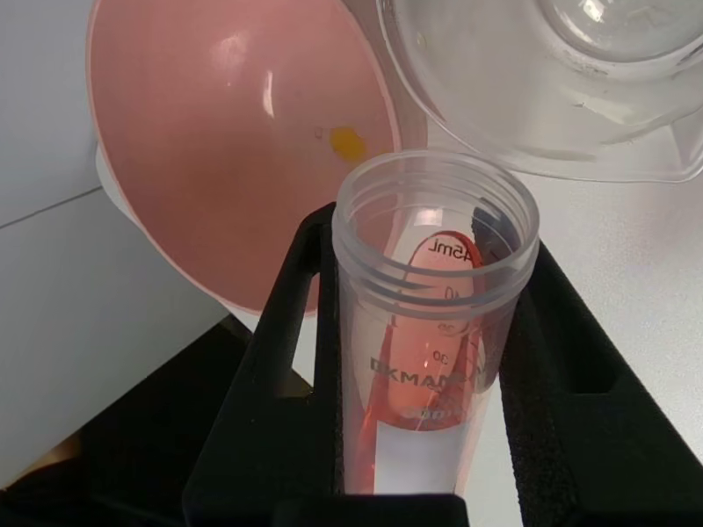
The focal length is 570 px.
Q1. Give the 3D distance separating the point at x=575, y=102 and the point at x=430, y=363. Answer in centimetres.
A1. Best guess: 15.5 centimeters.

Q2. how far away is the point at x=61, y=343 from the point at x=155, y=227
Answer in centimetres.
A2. The distance is about 33.8 centimeters.

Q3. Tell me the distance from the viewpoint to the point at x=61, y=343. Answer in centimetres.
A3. Approximately 53.4 centimeters.

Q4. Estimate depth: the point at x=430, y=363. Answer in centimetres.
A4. 9.9 centimeters, roughly.

